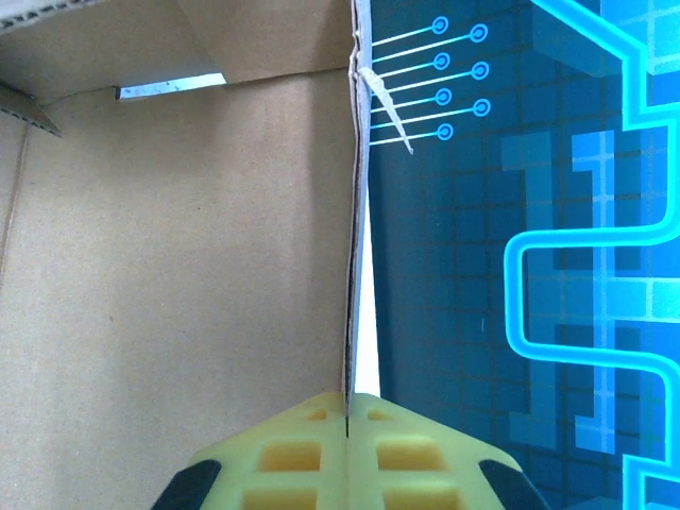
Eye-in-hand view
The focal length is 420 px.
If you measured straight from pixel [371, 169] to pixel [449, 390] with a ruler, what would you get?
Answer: 27.3 cm
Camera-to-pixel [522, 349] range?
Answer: 43.3 cm
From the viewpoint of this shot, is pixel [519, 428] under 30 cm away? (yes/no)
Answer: no
